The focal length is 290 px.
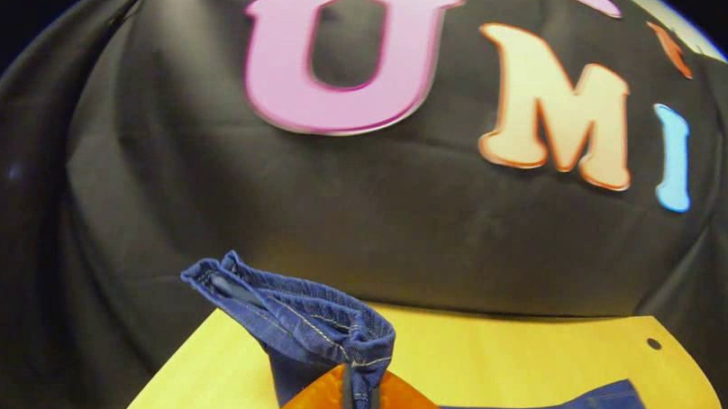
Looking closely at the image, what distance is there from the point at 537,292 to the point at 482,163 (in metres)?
0.30

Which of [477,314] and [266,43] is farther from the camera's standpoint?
[477,314]

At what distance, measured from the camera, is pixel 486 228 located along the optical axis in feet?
1.37

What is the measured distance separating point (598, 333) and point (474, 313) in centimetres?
31.2

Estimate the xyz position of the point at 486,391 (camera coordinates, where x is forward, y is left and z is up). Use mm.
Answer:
(299, -178, -292)

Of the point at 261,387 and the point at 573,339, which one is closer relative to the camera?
the point at 261,387

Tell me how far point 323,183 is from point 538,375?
48.4 centimetres

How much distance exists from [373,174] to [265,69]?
23.9 cm

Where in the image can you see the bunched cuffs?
(306, 318)

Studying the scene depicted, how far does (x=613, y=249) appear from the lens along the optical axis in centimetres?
40.4

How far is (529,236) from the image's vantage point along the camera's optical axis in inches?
16.36

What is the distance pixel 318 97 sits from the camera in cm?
37.1

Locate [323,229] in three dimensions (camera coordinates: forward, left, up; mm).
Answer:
(446, 64, -43)

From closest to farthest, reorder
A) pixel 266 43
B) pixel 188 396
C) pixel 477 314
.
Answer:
1. pixel 188 396
2. pixel 266 43
3. pixel 477 314

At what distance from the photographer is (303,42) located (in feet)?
1.12

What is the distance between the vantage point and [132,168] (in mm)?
412

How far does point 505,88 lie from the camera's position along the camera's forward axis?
1.110 feet

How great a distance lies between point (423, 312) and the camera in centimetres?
49.0
